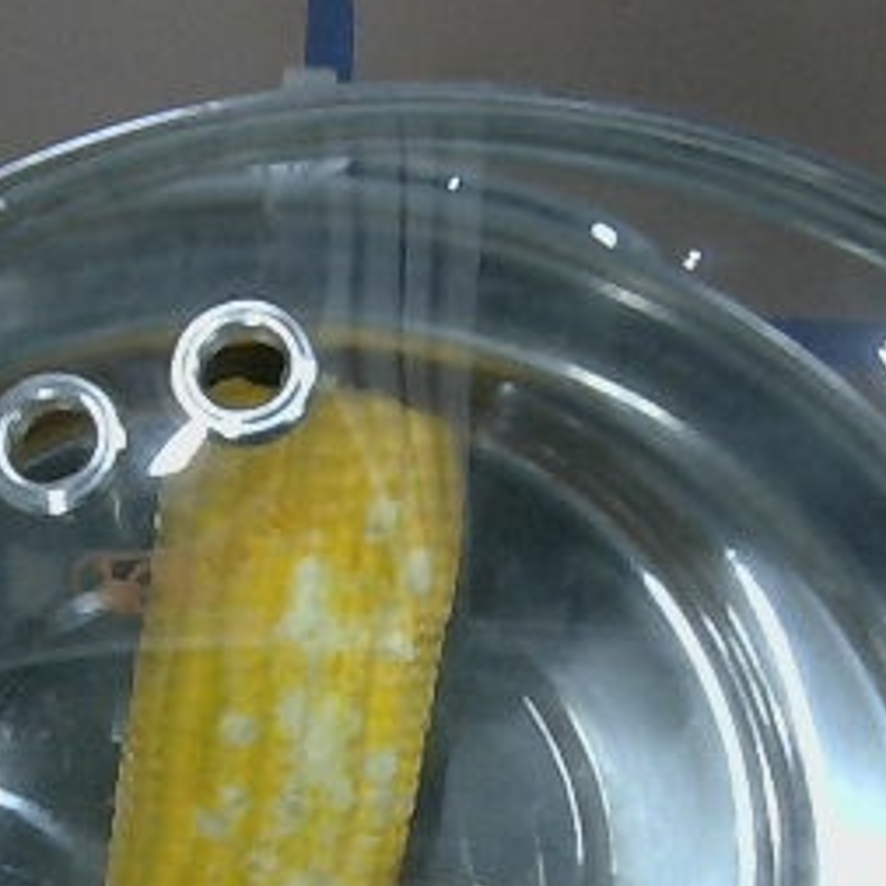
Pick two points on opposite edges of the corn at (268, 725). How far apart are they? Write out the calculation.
Actual size ≈ 4.9 cm
Edge pixels: (131, 703), (425, 751)
Apparent size = sqrt((425 - 131)^2 + (751 - 703)^2) = 298 px
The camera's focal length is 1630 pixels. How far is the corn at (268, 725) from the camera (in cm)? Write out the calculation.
Distance from the camera = focal length * actual size / apparent size = 1630 * 4.9 / 298 = 26.8 cm
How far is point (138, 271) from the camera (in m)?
0.218
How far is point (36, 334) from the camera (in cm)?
22.0
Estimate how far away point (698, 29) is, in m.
0.342
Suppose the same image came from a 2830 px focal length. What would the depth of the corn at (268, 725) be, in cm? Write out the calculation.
Distance from the camera = focal length * actual size / apparent size = 2830 * 4.9 / 298 = 46.5 cm
